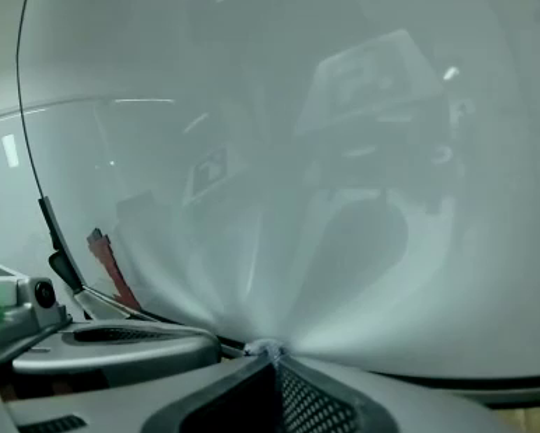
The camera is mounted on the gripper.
[request] Point x=169, y=220 is it farther from camera than point x=437, y=142? Answer yes or no.
[reply] yes
[request] The board @ x=414, y=180 — depth? Answer in metres. A rough figure will do.
[reply] 0.09
[request] how far away is point x=407, y=366 from the camera in this shot
Answer in metres. A rough figure will do.
[reply] 0.08
